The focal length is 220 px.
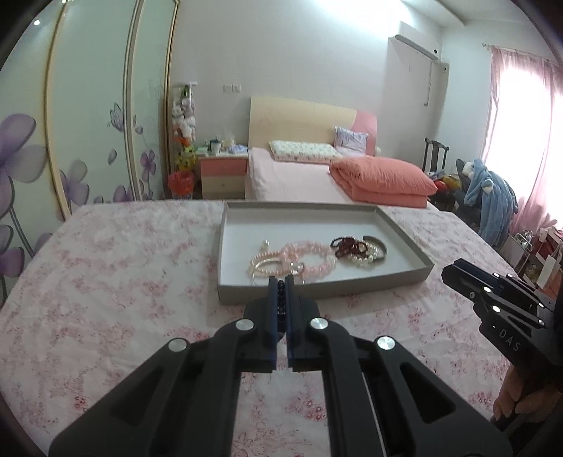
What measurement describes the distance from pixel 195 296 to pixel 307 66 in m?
2.402

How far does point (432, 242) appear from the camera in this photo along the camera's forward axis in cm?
40.6

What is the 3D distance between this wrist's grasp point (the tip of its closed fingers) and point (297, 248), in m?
0.206

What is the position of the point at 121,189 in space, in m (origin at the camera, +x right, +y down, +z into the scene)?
(-1.068, -0.269, 1.146)

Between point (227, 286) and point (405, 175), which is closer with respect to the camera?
point (227, 286)

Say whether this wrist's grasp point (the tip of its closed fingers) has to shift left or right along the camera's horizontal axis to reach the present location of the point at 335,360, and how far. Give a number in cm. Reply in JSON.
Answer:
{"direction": "right", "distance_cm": 1.7}

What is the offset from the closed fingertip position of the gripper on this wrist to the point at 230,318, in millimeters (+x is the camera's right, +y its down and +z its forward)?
(-56, 66, 95)

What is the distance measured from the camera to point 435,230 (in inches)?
18.09

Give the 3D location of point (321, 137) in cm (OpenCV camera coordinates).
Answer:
(44.2, -100.2, 217.5)

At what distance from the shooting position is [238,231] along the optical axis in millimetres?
368

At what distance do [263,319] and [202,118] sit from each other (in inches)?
91.02

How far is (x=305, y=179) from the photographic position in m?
1.528

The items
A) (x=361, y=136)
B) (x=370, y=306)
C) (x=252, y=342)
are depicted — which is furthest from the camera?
(x=361, y=136)

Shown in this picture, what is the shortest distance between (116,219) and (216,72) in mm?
2048

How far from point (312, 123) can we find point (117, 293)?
90.29 inches

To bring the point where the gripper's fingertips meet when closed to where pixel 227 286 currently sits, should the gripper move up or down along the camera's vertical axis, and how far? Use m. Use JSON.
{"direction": "down", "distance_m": 0.026}

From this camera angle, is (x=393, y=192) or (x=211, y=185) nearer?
(x=393, y=192)

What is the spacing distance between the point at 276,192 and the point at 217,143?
3.386 feet

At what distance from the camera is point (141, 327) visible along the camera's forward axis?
7.45 inches

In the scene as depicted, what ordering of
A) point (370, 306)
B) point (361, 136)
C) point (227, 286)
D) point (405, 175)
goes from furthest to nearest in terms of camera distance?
point (361, 136) > point (405, 175) > point (370, 306) > point (227, 286)

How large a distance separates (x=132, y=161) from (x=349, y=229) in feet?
4.978

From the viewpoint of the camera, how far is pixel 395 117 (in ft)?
7.333

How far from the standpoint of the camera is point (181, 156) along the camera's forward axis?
1884mm

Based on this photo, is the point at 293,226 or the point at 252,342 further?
the point at 293,226

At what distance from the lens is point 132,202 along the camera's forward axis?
1.407 feet

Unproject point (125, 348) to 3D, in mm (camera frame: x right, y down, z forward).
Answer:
(-167, 128, 161)

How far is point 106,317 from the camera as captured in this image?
0.605 feet
